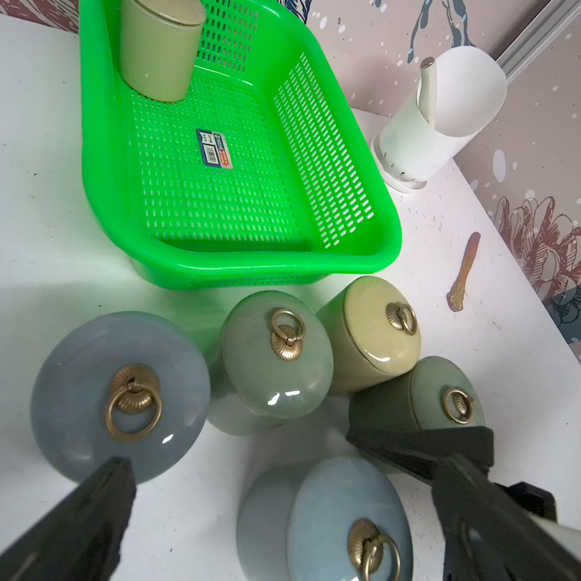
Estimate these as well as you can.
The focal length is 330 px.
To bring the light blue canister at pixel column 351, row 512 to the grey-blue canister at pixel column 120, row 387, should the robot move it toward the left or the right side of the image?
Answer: Left.
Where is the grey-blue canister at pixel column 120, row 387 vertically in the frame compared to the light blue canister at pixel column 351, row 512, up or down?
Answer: Up.
